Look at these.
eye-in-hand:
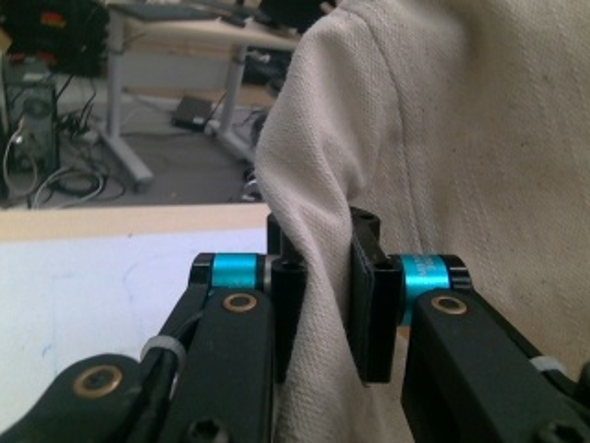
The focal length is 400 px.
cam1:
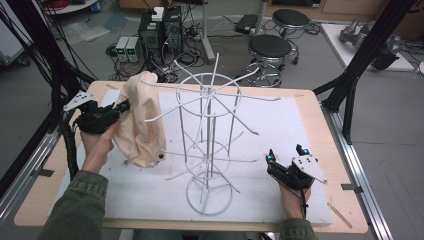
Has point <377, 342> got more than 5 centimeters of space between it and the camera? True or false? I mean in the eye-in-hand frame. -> true
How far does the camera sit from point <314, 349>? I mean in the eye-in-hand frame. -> 8 centimeters
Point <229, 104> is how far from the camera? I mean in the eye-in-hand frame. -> 207 centimeters
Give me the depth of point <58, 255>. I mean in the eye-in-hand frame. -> 32 centimeters
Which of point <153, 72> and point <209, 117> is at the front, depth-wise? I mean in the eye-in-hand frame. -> point <153, 72>
